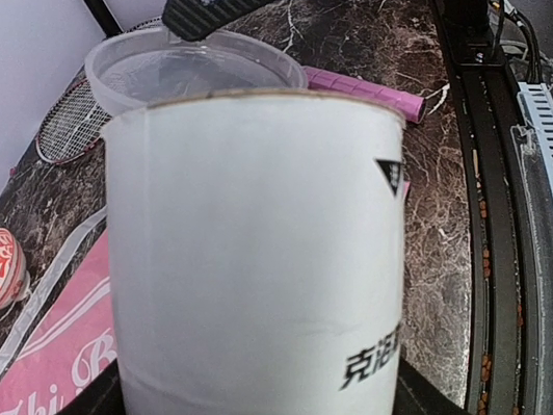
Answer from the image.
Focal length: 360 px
In order to align with the pink cover @ x=72, y=347, should the arm translate left or right? Reply in plain English. Answer: Horizontally, the pink cover @ x=72, y=347 is offset from the gripper to the left.
wrist cam: the pink cover @ x=72, y=347 above or below the jaws' center line, how far
Reply in plain English. Answer: The up/down move of the end effector in its own frame that lines it up with the pink cover @ x=72, y=347 is 20.3 centimeters down.
Depth reading at the pink cover @ x=72, y=347? Reply in plain English. Answer: Relative to the camera, the pink cover @ x=72, y=347 sits at a depth of 30.8 centimeters.
